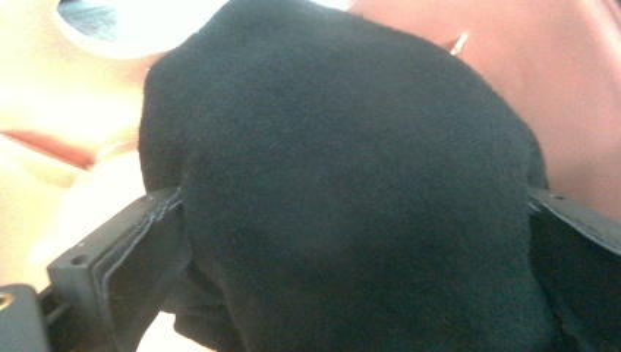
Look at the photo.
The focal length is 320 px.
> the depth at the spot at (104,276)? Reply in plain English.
Judging by eye, the spot at (104,276) is 6.1 cm from the camera.
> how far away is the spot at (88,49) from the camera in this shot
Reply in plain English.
In camera coordinates, the spot at (88,49) has a depth of 9.3 cm.
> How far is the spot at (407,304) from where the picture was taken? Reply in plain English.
The distance between the lens and the spot at (407,304) is 6.7 cm.
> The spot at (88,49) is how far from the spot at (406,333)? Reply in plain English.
Measured point to point, the spot at (406,333) and the spot at (88,49) are 11.5 cm apart.
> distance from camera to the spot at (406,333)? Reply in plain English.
From the lens, the spot at (406,333) is about 6.8 cm away.
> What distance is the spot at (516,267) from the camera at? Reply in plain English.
The camera is separated from the spot at (516,267) by 7.1 cm.
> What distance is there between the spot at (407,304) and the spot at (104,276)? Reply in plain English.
The segment joining the spot at (407,304) and the spot at (104,276) has a length of 6.1 cm.
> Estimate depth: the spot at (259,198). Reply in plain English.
The range from the camera to the spot at (259,198) is 6.6 cm.
